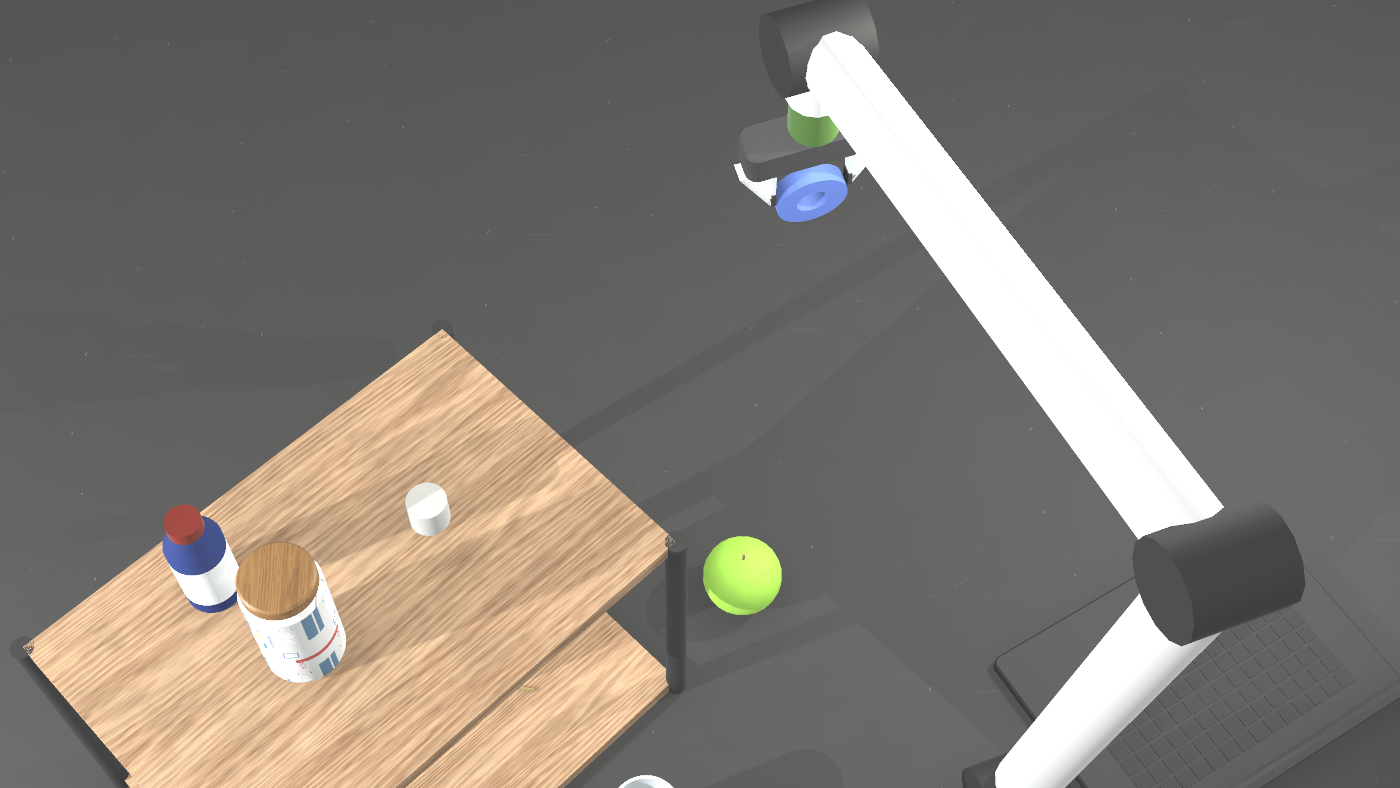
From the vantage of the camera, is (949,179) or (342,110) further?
(342,110)

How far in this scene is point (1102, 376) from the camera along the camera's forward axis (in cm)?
119.9

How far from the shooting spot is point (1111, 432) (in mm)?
1172

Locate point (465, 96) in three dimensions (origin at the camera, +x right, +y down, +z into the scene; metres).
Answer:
(-0.295, -0.375, 2.230)

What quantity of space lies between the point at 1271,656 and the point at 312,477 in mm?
987

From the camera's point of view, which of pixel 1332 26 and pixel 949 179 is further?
pixel 1332 26

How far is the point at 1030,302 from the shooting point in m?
1.247

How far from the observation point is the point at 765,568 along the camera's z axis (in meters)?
1.807

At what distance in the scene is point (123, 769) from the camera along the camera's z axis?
1.723 metres

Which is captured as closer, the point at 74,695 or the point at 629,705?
the point at 74,695

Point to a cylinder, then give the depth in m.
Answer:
[428, 509], 1.520 m

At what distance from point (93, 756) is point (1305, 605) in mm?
1228

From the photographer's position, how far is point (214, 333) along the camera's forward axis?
2035 mm

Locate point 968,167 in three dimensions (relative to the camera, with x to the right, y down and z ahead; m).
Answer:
(0.331, -0.279, 2.179)

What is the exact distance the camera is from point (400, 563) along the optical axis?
152.8 cm

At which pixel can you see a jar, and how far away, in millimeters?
[290, 611], 1360 millimeters

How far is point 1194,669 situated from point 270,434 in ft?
3.357

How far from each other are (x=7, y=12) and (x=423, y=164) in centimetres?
61.2

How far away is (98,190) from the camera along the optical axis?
84.40 inches
